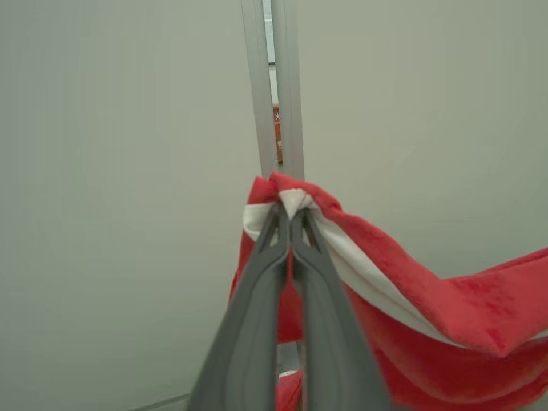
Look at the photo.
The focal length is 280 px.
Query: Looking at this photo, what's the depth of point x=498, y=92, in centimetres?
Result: Somewhere near 53 centimetres.
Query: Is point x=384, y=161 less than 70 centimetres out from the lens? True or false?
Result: true
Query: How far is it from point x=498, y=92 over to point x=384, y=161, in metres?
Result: Close to 0.28 metres.
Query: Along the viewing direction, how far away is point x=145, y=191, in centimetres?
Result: It's 45 centimetres away.
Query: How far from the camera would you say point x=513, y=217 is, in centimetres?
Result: Roughly 66 centimetres.
